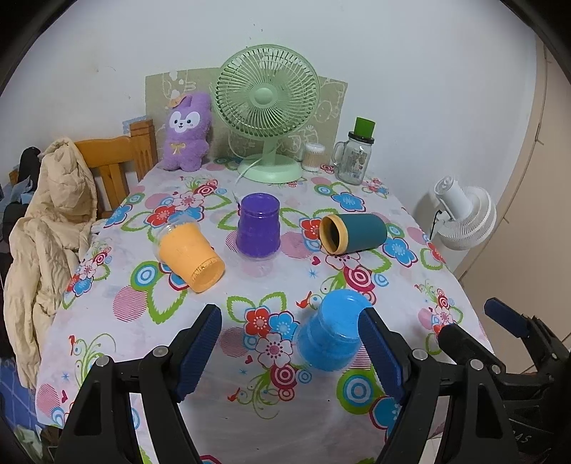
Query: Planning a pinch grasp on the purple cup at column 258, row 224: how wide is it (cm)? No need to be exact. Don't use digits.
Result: Six centimetres.
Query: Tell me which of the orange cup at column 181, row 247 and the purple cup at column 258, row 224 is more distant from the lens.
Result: The purple cup.
